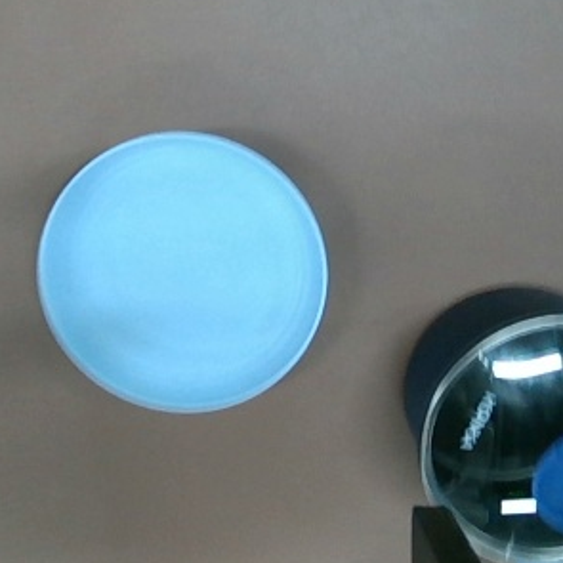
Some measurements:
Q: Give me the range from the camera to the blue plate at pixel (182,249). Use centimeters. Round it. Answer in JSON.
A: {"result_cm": 53}
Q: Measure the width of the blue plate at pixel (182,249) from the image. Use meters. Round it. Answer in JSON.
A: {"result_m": 0.20}
